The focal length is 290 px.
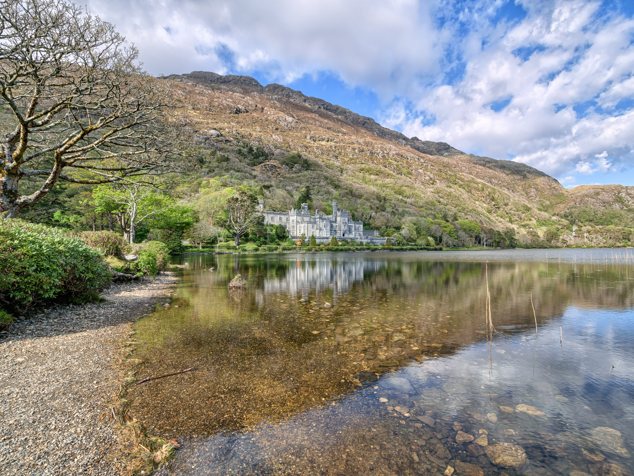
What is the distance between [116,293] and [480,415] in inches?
546

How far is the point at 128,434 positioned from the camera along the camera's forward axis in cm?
372

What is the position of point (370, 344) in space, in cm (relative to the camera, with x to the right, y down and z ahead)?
(138, 268, 736)

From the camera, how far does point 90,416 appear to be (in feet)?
13.3

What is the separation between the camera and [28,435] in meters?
3.50

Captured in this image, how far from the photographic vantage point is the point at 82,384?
4.91 meters

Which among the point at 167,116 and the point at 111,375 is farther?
the point at 167,116

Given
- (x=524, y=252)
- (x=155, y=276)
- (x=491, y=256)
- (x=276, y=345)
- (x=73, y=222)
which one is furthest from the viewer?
(x=524, y=252)

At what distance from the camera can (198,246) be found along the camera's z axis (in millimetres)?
56518

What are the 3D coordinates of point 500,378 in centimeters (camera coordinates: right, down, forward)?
(361, 275, 557)

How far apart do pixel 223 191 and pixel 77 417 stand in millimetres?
68588

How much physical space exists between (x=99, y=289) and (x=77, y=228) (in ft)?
95.0

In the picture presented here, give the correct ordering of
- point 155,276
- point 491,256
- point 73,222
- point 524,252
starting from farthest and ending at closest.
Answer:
point 524,252, point 491,256, point 73,222, point 155,276

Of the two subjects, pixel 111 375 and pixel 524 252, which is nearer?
pixel 111 375

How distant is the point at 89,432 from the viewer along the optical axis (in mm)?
3662

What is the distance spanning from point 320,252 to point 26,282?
54.4 metres

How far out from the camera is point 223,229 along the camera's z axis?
201ft

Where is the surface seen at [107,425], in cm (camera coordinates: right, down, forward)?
(-264, 238, 386)

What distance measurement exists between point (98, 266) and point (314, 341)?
8.08 metres

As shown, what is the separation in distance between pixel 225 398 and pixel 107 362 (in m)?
2.89

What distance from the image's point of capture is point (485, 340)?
775 centimetres

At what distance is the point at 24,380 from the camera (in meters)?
4.82
